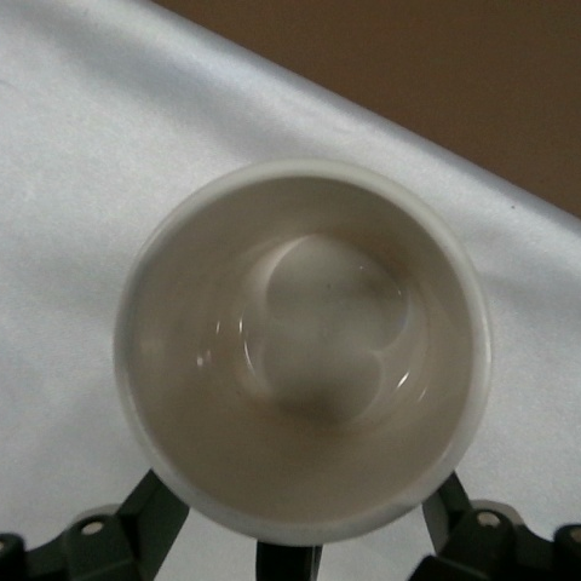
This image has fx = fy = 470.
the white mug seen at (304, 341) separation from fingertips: 2.0 in
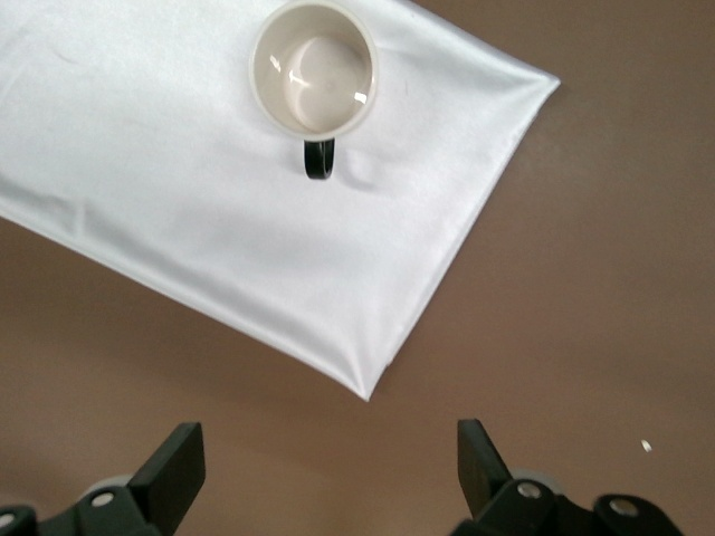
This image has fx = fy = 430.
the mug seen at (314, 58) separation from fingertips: 13.1 in
